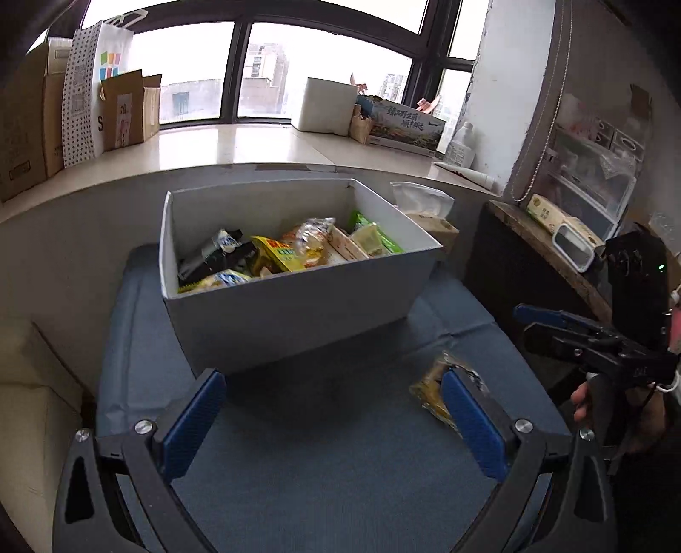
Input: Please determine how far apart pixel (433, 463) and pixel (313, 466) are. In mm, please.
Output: The distance is about 121 mm.
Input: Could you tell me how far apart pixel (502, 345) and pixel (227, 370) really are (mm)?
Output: Estimated: 397 mm.
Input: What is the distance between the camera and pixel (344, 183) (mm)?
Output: Roughly 398 mm.
